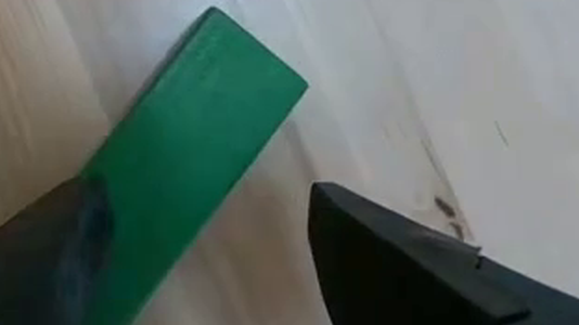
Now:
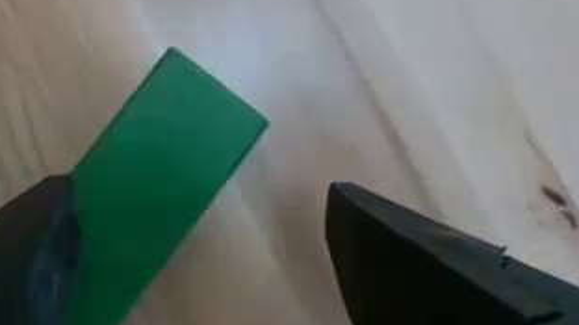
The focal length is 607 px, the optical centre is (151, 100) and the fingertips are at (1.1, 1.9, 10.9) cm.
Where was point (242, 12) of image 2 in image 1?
[154, 0]
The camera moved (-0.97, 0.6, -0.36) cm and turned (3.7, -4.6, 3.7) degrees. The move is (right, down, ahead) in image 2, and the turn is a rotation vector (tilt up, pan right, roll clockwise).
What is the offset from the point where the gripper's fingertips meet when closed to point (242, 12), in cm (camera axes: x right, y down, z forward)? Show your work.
Match in image 1: (154, 0)
Lens distortion: small
Without the rotation = (154, 0) rotated by (-3.7, 4.6, -3.7) degrees = (197, 38)
Shift in x = 197 - 242 = -45 px
Pixels from centre = 197 - 151 = 46 px
Depth = (focal length · move right - pixels from centre · move ahead) / shift = (607 · (-0.97) - 46 · (-0.36)) / (-45) = (-588.79 - (-16.56)) / (-45) = -572.23 / (-45) = 12.7 cm
Right of the camera = (x - centre x) · depth / focal length = (242 - 151) · 12.7 / 607 = 1.9 cm
Down from the camera = (y - centre y) · depth / focal length = (12 - 100) · 12.7 / 607 = -1.8 cm
Offset = (right, down, depth) - fingertips = (1.9, -1.8, 12.7) - (1.1, 1.9, 10.9) = (0.8, -3.7, 1.8) cm
If I closed now, would that point be between the fingertips? no
